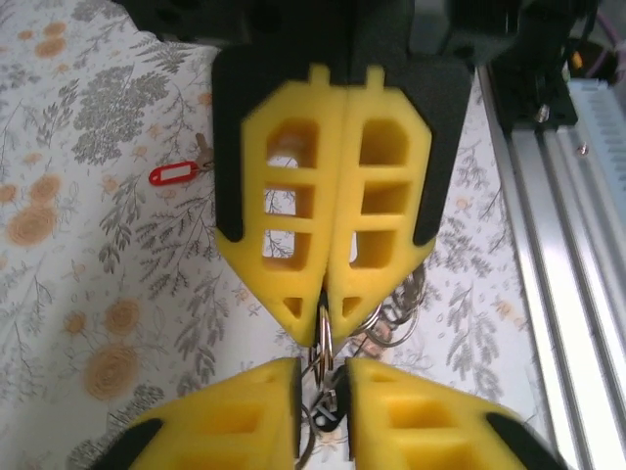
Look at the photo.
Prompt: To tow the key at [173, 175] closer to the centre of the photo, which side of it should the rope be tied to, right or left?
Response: right

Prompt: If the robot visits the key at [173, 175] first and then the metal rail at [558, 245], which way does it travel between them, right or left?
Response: right

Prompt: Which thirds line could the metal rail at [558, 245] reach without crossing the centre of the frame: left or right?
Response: right

